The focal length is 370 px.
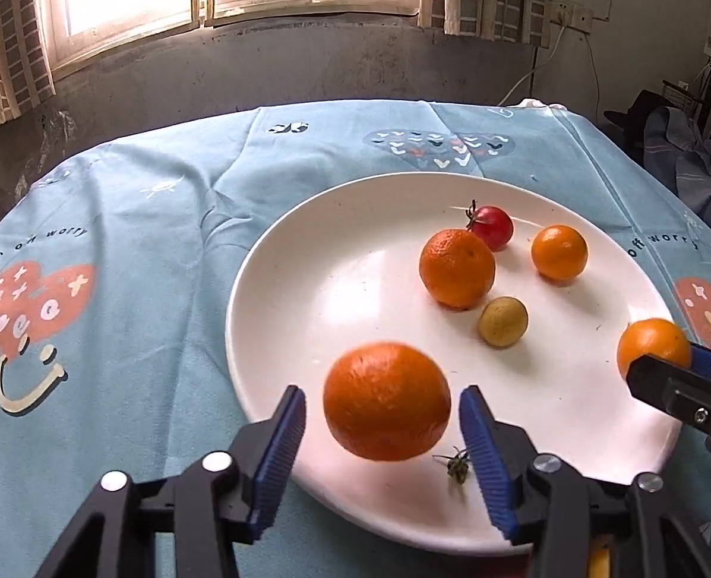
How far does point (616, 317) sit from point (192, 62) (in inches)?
40.53

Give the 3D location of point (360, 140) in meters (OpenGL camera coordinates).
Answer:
(0.004, 0.160, -0.370)

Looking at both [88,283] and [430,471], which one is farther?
[88,283]

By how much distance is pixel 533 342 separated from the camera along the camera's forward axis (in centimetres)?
19.0

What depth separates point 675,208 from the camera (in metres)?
0.304

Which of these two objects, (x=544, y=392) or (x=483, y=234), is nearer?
(x=544, y=392)

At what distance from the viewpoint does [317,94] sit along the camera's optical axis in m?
0.890

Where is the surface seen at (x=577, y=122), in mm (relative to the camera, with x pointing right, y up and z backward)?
(340, 265, -449)

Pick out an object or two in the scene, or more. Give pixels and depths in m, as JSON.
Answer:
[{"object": "light blue tablecloth", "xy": [144, 231], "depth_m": 0.259}, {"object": "small orange", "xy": [558, 252], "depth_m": 0.209}, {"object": "red cherry tomato", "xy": [491, 226], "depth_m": 0.236}, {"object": "white plate", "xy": [321, 254], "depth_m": 0.229}, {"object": "loose green stem", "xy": [458, 466], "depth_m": 0.138}, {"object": "small yellow-green fruit", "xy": [502, 321], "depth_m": 0.178}]

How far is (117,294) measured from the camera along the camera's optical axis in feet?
0.695

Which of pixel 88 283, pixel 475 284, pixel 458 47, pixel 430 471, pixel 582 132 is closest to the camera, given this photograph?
pixel 430 471

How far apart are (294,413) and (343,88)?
3.204 feet

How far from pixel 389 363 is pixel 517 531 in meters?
0.068

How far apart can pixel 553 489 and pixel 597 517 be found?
1.4 centimetres

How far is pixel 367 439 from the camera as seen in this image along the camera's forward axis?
11.2cm

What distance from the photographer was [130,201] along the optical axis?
290 millimetres

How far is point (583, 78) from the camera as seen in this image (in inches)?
34.10

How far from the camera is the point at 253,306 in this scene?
0.601ft
